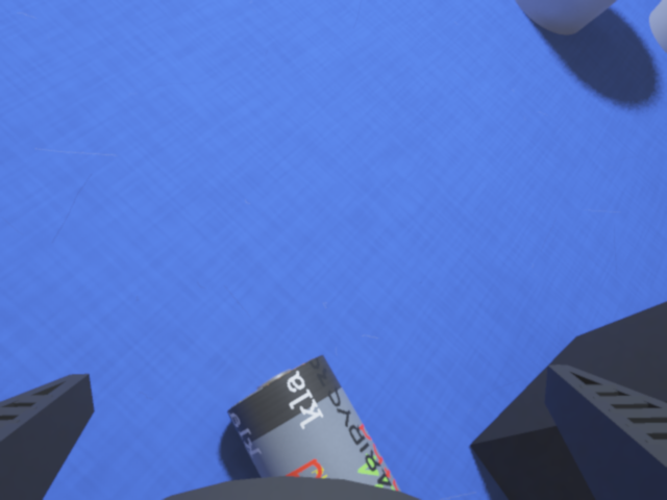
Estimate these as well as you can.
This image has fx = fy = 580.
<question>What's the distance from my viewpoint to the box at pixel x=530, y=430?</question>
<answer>Roughly 7.1 inches.</answer>
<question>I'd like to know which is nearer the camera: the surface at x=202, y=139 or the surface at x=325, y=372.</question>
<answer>The surface at x=325, y=372.</answer>
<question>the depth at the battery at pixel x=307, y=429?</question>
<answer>Roughly 6.1 inches.</answer>
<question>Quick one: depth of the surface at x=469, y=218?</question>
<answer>Roughly 10.0 inches.</answer>
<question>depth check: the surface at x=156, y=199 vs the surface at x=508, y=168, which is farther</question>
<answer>The surface at x=508, y=168.</answer>
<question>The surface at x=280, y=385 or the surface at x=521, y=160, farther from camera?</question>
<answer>The surface at x=521, y=160.</answer>
